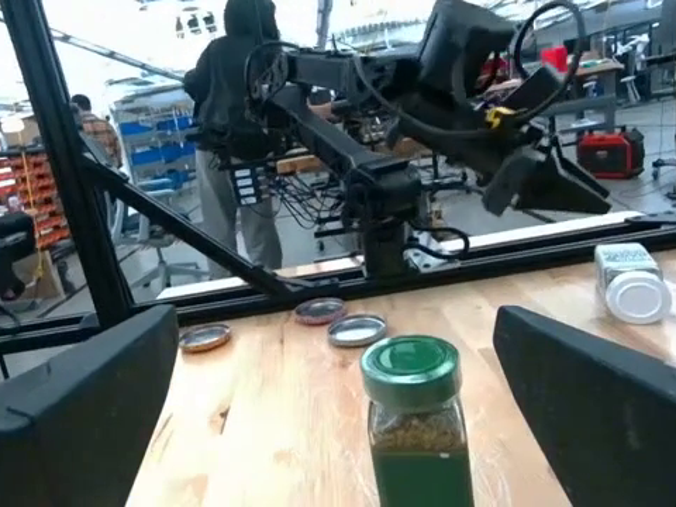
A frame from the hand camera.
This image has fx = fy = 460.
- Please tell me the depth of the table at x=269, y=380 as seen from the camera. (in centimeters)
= 41.8
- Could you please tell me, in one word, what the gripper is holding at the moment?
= Nothing
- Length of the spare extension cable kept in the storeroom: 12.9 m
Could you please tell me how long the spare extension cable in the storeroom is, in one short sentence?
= The spare extension cable is 12.9 m long.
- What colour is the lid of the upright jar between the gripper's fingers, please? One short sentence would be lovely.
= The lid of the upright jar is green.
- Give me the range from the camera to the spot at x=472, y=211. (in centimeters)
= 370.1
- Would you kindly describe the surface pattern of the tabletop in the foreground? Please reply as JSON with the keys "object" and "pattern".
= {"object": "tabletop", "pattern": "wood grain"}
